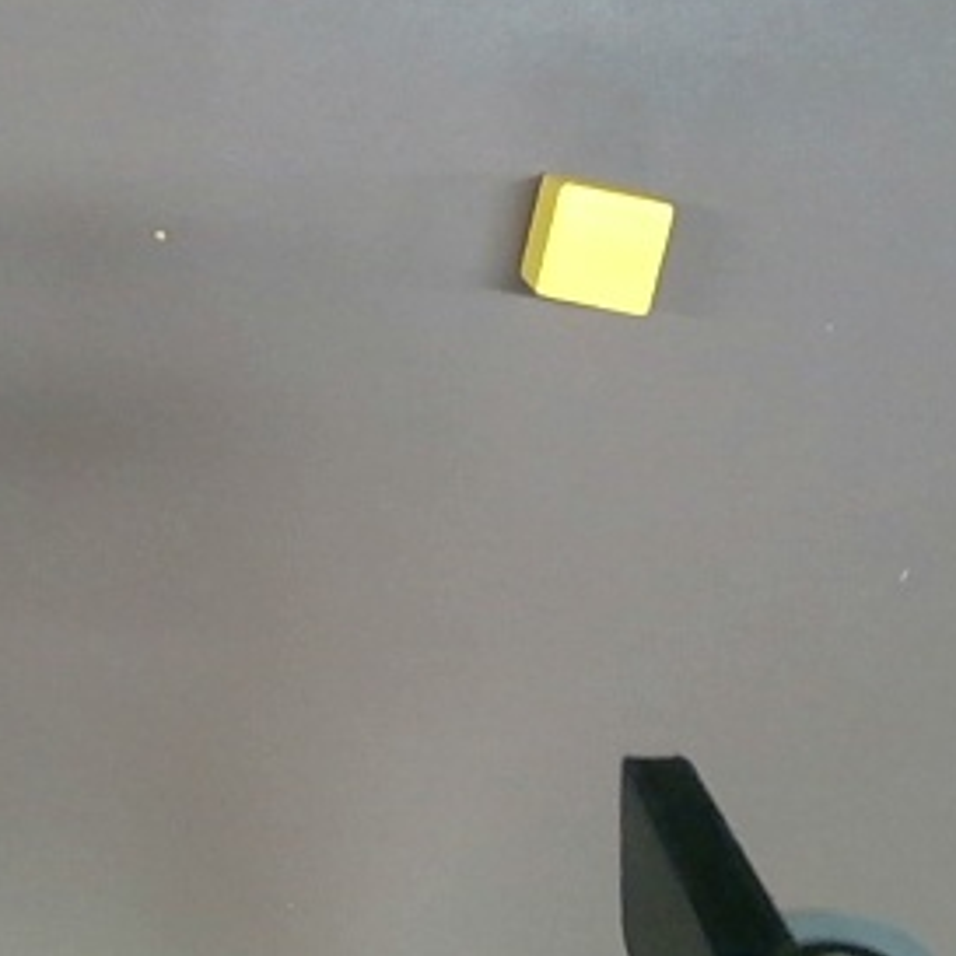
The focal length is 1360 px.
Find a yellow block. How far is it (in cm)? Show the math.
Location: (597, 243)
Endpoints: (529, 231), (659, 260)
Apparent span = sqrt((659 - 529)^2 + (260 - 231)^2) = 133 px
Real span ≈ 5.6 cm
Distance from the camera = focal length * real span / apparent span = 1360 * 5.6 / 133 = 57.3 cm
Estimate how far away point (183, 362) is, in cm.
63.4
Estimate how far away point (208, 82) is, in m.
0.609
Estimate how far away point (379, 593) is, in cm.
65.5
